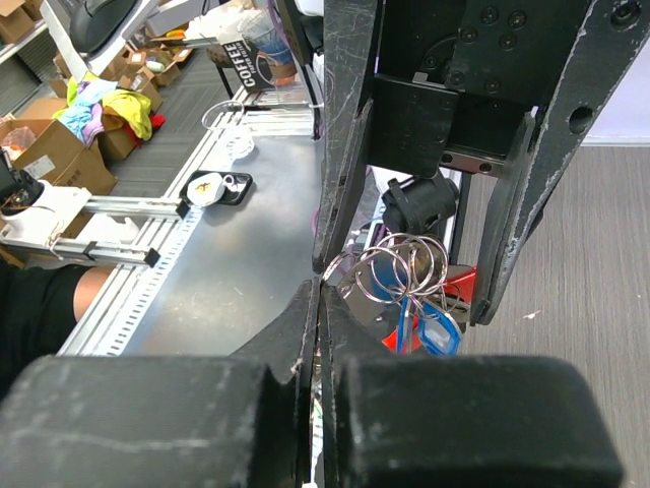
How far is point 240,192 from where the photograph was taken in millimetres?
759

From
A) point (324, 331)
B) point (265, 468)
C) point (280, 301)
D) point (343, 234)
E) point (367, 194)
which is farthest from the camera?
point (367, 194)

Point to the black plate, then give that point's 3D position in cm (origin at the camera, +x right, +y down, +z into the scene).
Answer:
(237, 194), at (-17.1, -9.3, 75.9)

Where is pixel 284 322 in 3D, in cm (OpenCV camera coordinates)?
(-1.1, 2.0, 10.1)

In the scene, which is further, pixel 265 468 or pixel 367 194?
pixel 367 194

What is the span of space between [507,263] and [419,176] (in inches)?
2.95

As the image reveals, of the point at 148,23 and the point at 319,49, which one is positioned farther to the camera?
the point at 148,23

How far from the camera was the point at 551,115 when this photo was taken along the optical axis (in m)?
0.137

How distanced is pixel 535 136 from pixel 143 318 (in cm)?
65.7

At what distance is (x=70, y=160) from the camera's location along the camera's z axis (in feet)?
6.919

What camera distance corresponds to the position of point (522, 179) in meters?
0.145

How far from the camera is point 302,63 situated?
20.09 inches

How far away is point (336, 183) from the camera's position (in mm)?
155

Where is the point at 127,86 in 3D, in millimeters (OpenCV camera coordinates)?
(-1329, -1044, 2630)

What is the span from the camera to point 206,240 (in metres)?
0.727

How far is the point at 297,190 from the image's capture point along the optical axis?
0.743 m

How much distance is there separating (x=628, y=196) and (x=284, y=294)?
0.518m

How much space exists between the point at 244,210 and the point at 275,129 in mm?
236
